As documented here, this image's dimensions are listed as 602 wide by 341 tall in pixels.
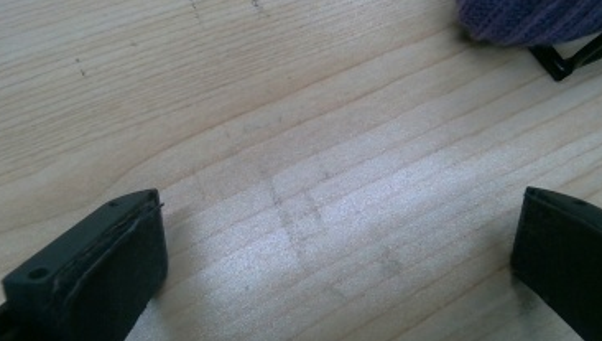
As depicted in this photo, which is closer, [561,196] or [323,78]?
[561,196]

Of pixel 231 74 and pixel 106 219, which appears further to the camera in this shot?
pixel 231 74

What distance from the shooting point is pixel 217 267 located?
10.2 cm

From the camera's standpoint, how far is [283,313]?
9.8cm

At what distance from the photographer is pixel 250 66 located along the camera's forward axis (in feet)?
0.41

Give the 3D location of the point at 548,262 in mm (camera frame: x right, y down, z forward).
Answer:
(53, 20, 76)

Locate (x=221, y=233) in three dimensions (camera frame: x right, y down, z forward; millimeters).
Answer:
(-24, 19, 105)

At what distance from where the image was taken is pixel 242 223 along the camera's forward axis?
0.348 feet

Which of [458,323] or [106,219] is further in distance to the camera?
[458,323]

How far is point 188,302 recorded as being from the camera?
3.88 inches

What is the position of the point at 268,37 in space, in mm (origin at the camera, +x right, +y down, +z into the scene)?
(-11, -47, 128)

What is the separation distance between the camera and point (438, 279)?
101 millimetres

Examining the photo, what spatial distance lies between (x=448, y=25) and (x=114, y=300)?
133 millimetres

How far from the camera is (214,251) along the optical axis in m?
0.10

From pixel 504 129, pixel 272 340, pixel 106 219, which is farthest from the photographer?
pixel 504 129

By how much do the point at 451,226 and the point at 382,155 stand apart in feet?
0.10

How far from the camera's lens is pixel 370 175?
0.364 feet

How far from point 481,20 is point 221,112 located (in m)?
0.09

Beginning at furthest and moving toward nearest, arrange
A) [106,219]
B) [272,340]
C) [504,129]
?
[504,129], [272,340], [106,219]

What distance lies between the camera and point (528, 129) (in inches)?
4.57

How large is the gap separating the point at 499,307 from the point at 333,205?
0.179 ft

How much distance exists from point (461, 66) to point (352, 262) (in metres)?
0.08

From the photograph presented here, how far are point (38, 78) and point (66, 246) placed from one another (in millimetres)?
89
